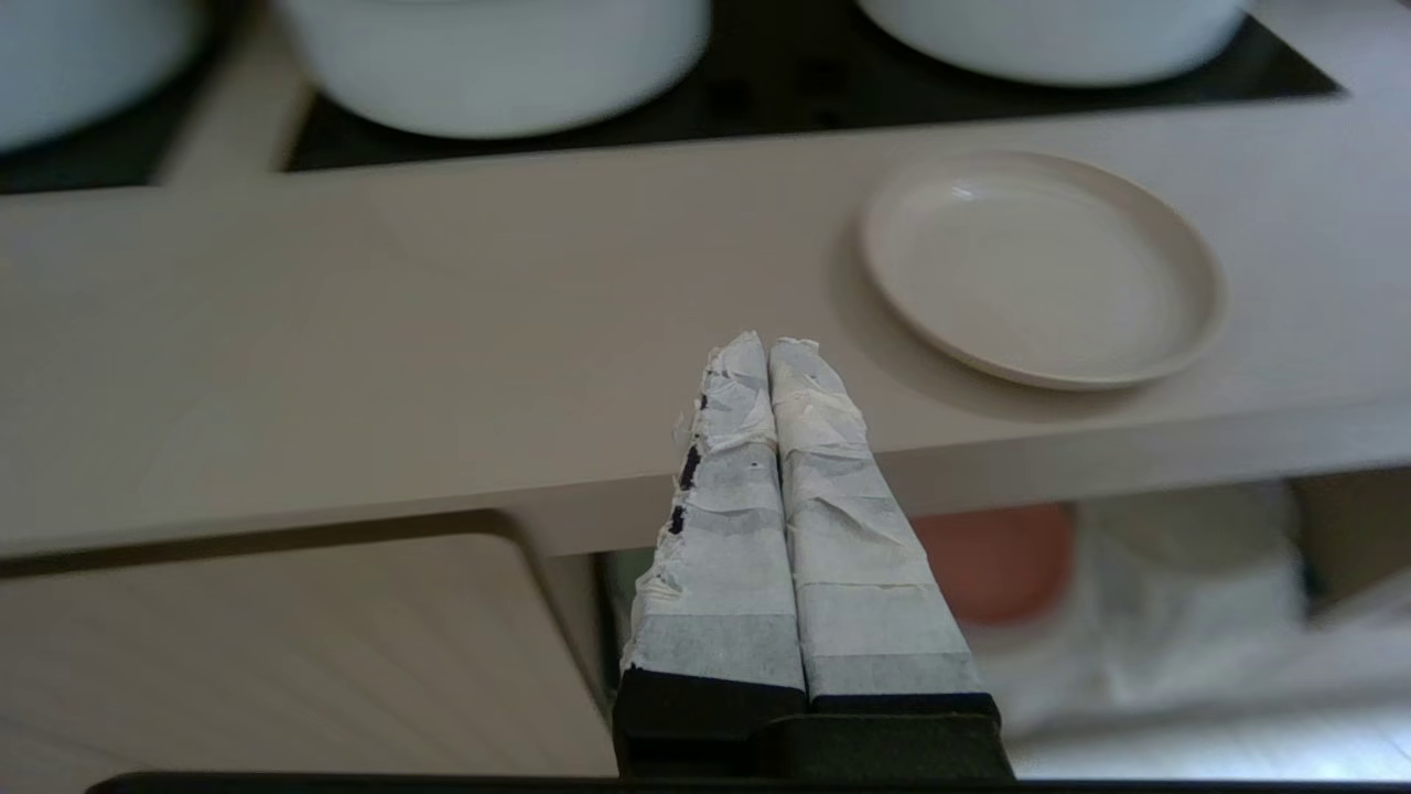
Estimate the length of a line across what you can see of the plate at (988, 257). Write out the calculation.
Real size ≈ 20.1 cm
Endpoints: (859, 225), (1222, 316)
Apparent size = √((1222 - 859)² + (316 - 225)²) = 374 px
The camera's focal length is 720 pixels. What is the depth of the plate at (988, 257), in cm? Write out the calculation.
Depth = focal length · real size / apparent size = 720 · 20.1 / 374 = 38.7 cm
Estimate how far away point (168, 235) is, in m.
0.444
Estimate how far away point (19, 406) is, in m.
0.368
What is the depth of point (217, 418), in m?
0.363
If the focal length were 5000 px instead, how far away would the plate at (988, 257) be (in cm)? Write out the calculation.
Depth = focal length · real size / apparent size = 5000 · 20.1 / 374 = 268.7 cm
